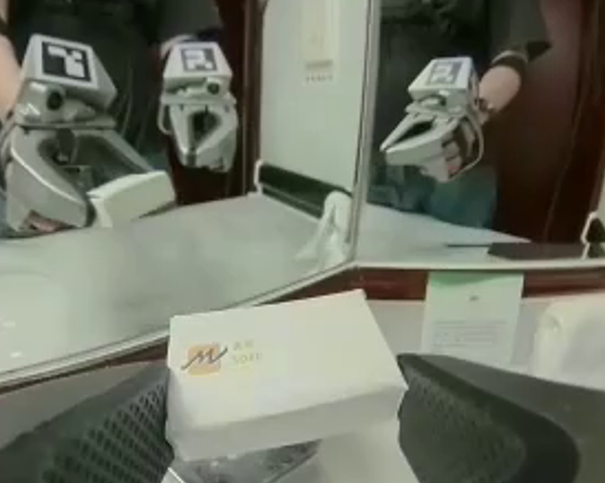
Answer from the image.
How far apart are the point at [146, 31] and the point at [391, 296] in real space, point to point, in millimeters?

715

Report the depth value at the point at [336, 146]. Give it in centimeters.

65.7

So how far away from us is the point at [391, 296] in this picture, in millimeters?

303

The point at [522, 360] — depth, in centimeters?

33.6

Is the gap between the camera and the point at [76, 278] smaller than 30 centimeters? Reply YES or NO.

NO

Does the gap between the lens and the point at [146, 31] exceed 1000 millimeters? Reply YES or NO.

NO

